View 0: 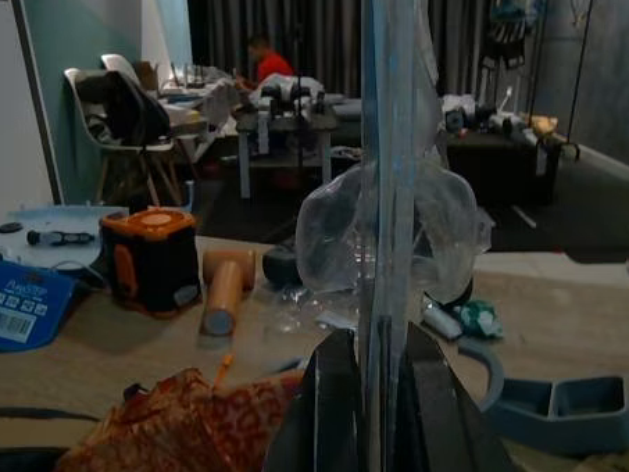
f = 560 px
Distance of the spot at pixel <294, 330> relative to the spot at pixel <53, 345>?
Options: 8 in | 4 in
8 in
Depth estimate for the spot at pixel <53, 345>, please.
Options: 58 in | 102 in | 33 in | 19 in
19 in
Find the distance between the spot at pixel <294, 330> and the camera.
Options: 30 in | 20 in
20 in
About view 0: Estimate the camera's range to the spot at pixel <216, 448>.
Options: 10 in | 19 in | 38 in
10 in
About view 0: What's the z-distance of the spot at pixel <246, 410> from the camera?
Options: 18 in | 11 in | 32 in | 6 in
11 in
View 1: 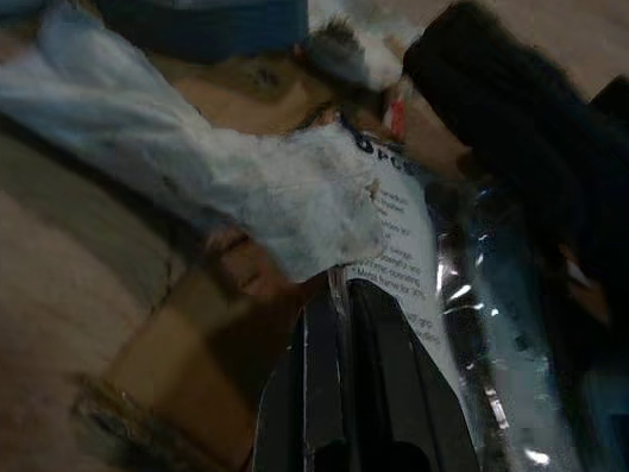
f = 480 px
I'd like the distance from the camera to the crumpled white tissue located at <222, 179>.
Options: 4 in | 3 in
4 in
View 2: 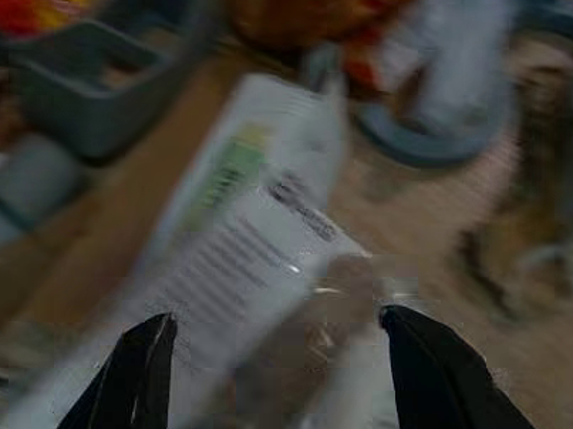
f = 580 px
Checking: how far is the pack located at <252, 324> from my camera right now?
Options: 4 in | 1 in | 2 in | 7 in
7 in
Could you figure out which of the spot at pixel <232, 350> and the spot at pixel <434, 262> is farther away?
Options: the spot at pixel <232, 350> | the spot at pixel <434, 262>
the spot at pixel <434, 262>
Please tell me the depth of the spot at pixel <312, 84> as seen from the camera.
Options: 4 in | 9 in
9 in
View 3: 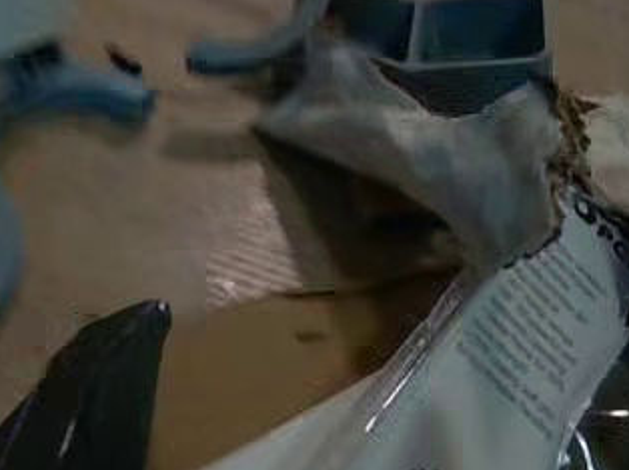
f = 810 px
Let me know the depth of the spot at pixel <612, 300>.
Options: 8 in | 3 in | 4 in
8 in
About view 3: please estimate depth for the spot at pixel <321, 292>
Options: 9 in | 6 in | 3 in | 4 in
9 in
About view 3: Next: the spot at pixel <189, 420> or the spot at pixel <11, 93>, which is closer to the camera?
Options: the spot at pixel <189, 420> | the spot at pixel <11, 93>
the spot at pixel <189, 420>
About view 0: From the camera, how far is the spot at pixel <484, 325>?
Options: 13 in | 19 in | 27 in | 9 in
19 in
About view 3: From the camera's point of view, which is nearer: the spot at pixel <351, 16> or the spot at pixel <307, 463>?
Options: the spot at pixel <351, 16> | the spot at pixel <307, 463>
the spot at pixel <307, 463>
